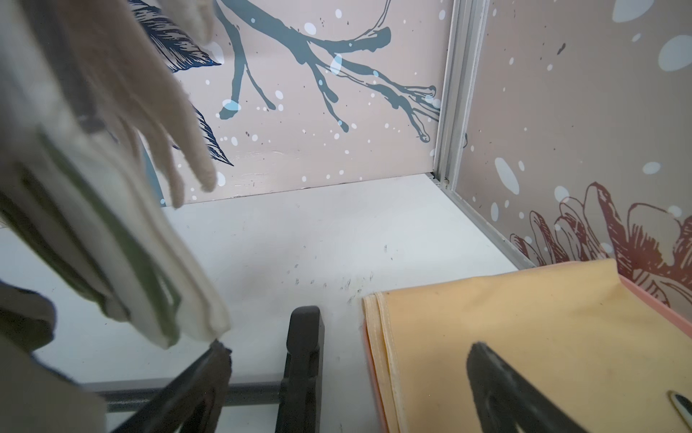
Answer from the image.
Looking at this photo, what's the depth of pixel [316, 291] in cm? Return JSON.

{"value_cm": 27.0}

Point to a yellow cloth, then give the depth in cm. Return JSON.

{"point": [524, 329], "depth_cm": 20.5}

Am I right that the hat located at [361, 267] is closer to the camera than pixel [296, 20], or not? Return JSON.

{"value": null}

